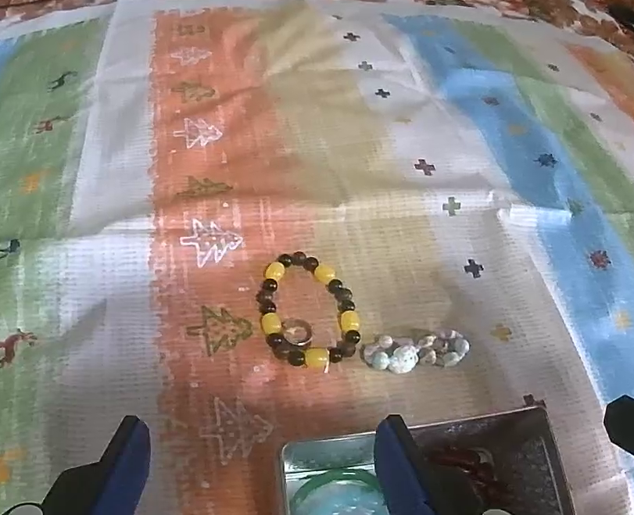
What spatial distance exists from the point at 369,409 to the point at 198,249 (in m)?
0.16

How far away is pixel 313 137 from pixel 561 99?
1.245 ft

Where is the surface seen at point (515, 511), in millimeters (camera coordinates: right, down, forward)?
(117, 139, 228)

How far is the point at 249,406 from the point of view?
267 mm

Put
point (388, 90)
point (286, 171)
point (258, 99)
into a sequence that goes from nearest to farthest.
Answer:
point (286, 171) → point (258, 99) → point (388, 90)

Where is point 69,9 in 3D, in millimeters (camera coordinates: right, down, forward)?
(-334, -364, 552)

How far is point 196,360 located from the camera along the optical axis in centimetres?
27.8

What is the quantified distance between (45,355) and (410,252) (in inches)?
10.38

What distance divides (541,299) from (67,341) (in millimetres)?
336

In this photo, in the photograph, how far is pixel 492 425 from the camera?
8.91 inches

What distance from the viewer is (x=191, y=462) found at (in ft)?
0.77

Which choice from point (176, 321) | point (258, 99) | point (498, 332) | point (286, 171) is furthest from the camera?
point (258, 99)

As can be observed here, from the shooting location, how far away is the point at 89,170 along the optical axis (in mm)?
362

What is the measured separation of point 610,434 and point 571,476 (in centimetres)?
14.6

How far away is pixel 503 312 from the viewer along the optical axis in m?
0.33

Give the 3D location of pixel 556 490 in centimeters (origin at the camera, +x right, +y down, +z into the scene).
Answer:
(12.4, 11.1, 19.9)

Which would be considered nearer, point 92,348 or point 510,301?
point 92,348

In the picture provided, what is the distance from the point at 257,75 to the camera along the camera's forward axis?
47.5cm

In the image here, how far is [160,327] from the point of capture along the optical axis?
0.29 metres

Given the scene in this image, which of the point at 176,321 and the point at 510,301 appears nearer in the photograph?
the point at 176,321

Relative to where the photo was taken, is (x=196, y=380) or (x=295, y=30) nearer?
(x=196, y=380)

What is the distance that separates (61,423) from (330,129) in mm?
329

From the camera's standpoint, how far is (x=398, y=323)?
0.32 meters
